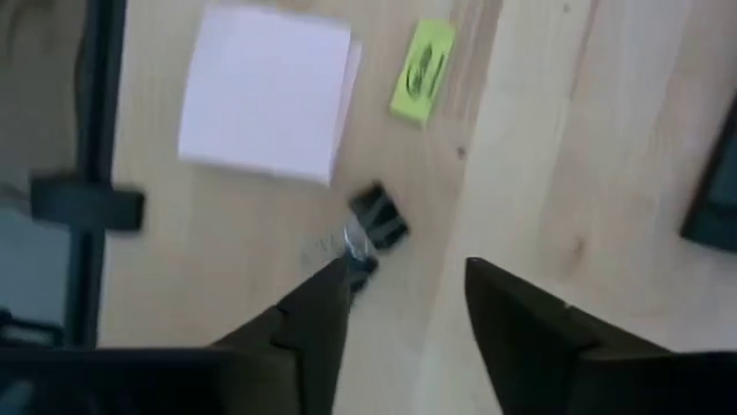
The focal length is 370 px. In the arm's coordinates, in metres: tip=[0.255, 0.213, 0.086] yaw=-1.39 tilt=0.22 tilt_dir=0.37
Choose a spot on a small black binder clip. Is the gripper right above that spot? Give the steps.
Small black binder clip: pixel (374, 225)
Spot straight below the gripper: (396, 220)
Gap right in the picture ≈ -0.012 m
Gap up in the picture ≈ -0.002 m
Picture right, in the arm's axes = (cos(yaw), sin(yaw)) = (cos(-1.39), sin(-1.39)) = (0.180, -0.984)
Picture up, in the arm's axes = (-sin(yaw), cos(yaw)) = (0.984, 0.180)
Move = gap right × picture right + gap up × picture up = -0.012 × (0.180, -0.984) + (-0.002) × (0.984, 0.180) = (-0.004, 0.011) m
New position = tip + move = (0.255, 0.213) + (-0.004, 0.011) = (0.251, 0.224) m
Distance to move = √((-0.004)² + 0.011²) = 0.012 m
Lined up (within 0.02 m)? 0.012 < 0.02, so yes
